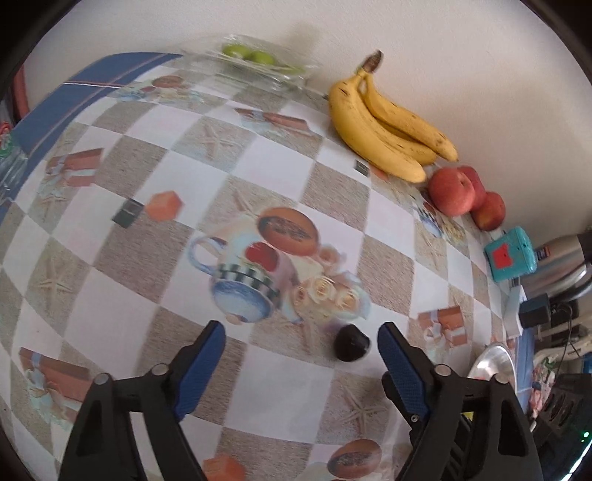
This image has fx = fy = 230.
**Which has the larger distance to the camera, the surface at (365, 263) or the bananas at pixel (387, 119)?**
The bananas at pixel (387, 119) is farther.

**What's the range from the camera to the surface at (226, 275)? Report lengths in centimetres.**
That's 15.3 centimeters.

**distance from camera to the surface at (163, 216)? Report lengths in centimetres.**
14.9 centimeters or so.

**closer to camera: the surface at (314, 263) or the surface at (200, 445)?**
Pretty sure it's the surface at (200, 445).

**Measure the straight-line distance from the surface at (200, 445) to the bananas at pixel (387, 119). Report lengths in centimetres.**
The distance is about 39.4 centimeters.

